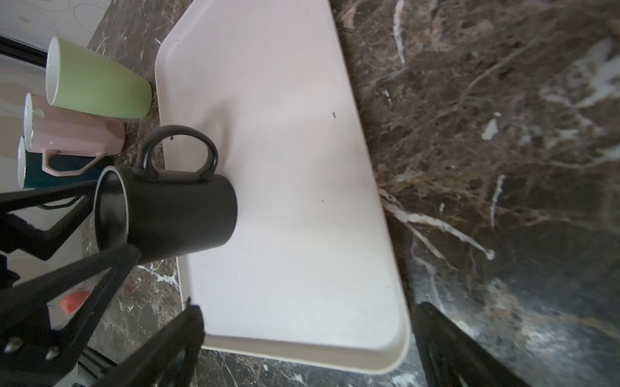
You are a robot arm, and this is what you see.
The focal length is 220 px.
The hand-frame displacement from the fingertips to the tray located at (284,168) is 2 cm left, 1 cm up and 13 cm forward.
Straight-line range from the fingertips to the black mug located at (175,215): 15 cm.
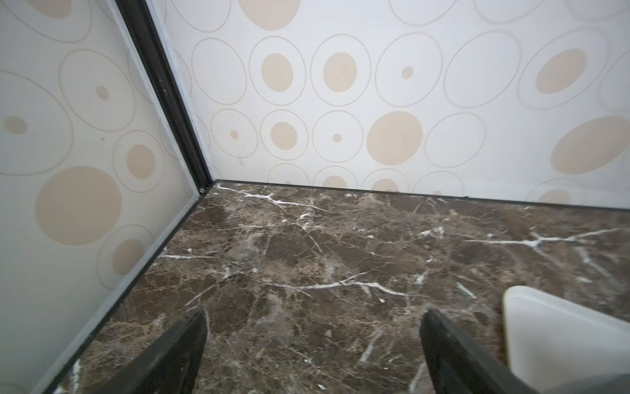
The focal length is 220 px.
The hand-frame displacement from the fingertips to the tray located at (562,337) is 29 cm right, 16 cm down and 10 cm forward.
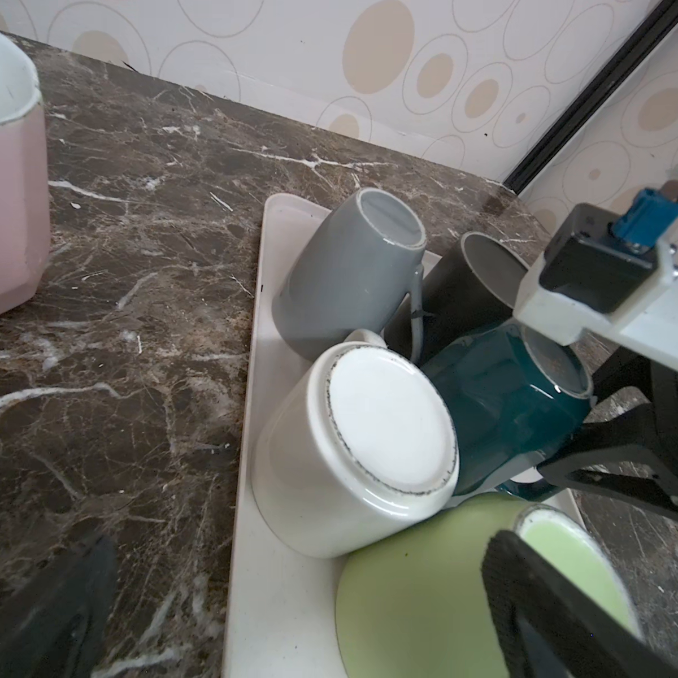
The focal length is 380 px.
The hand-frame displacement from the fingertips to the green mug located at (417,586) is 5 cm right, 7 cm down and 3 cm forward.
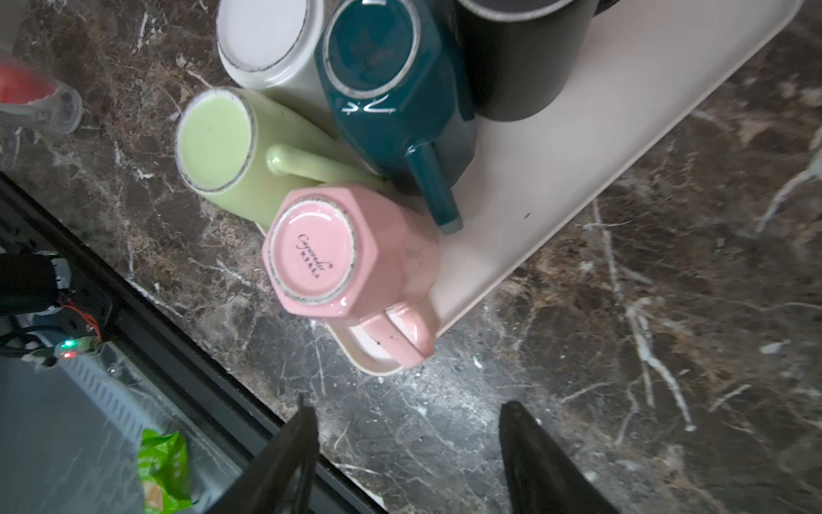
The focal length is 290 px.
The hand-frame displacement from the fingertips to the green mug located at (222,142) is 10 cm left, 7 cm up and 11 cm forward.
